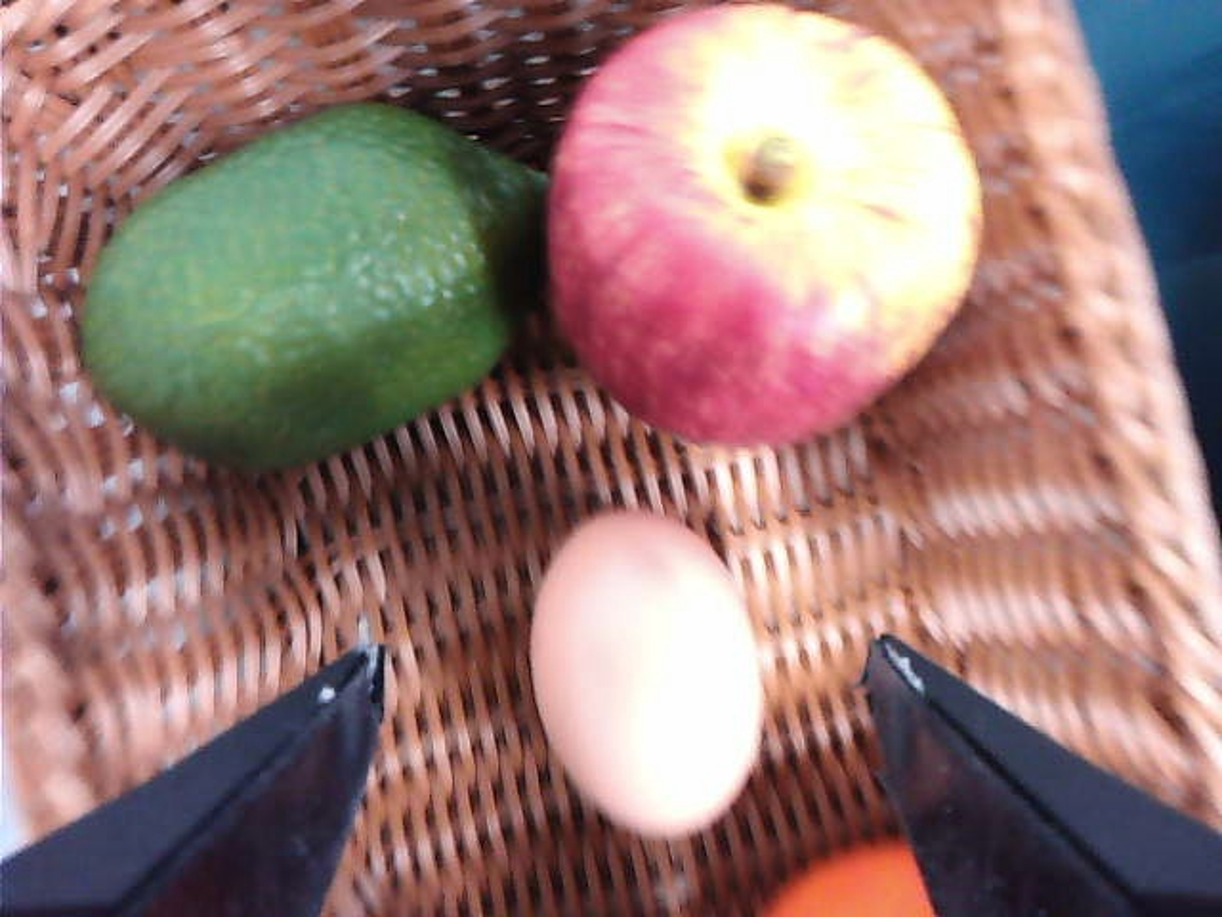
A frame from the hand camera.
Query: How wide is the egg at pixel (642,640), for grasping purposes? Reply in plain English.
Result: The physical width of the egg at pixel (642,640) comes out to 0.042m.
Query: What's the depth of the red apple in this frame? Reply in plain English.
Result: The picture puts the red apple at a depth of 0.121m.
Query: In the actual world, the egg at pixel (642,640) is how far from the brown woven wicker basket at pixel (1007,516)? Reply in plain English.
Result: The direct distance between the egg at pixel (642,640) and the brown woven wicker basket at pixel (1007,516) works out to 0.073m.
